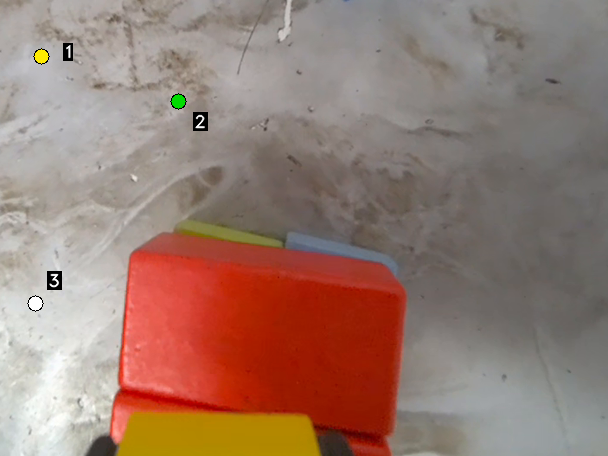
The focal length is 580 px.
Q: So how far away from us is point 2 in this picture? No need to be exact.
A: About 7 inches.
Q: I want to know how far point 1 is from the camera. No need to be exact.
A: About 6 inches.
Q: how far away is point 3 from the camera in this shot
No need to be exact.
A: About 7 inches.
